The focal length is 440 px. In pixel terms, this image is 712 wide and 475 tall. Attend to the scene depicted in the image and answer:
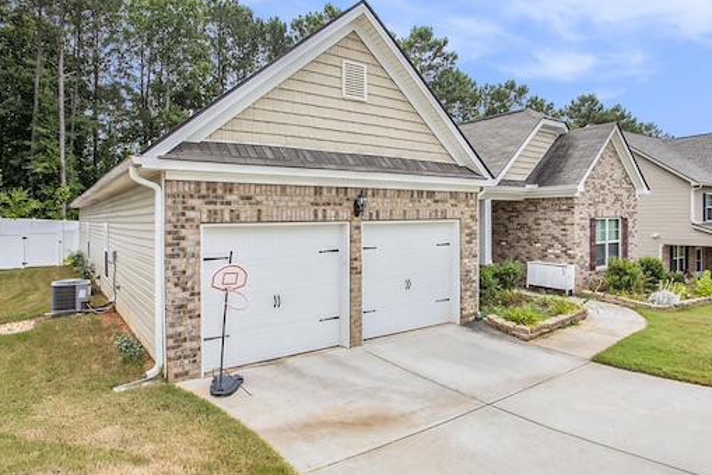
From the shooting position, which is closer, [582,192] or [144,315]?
[144,315]

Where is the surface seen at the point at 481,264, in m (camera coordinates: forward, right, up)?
(12.07, 3.45, -0.73)

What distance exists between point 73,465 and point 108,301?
27.1 ft

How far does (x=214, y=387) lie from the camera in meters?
5.89

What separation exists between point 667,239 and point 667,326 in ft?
37.0

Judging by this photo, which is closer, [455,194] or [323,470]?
[323,470]

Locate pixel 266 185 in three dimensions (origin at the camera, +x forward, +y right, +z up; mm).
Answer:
(6861, -1387, 824)

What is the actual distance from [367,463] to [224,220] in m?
3.84

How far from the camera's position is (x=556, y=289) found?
1310cm

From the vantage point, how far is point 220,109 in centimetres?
669

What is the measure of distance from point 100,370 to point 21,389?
0.94m

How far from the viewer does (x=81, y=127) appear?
96.9 ft

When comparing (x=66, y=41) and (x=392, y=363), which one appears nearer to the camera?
(x=392, y=363)

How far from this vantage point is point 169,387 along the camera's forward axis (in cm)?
599

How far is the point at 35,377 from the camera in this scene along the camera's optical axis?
654 cm

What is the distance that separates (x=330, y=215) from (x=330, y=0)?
3026 centimetres

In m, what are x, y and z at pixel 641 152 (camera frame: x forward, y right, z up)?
(19.20, 12.63, 3.77)

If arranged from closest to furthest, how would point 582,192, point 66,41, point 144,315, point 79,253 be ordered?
point 144,315
point 582,192
point 79,253
point 66,41

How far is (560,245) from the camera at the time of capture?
13326 mm

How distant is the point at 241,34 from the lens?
109ft

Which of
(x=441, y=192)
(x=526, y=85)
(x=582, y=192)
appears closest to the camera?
(x=441, y=192)

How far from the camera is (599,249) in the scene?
555 inches

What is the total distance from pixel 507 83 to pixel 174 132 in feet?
125
